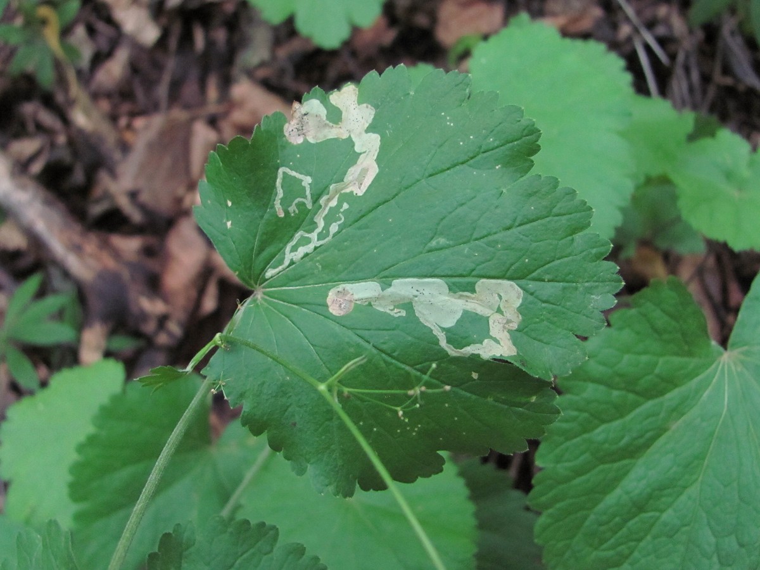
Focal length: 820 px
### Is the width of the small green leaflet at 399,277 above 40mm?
yes

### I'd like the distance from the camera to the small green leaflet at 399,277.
roughly 143mm

